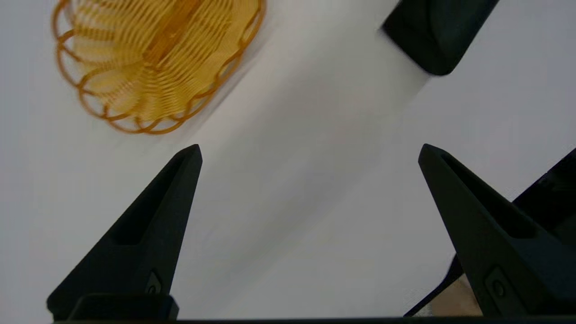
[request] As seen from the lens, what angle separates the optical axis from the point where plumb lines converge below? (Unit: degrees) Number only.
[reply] 16
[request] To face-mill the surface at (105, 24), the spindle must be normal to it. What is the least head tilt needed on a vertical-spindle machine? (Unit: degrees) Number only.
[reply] 45
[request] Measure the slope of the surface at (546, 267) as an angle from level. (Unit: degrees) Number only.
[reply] 72
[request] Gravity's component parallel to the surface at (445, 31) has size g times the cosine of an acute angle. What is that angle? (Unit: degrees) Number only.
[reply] 77
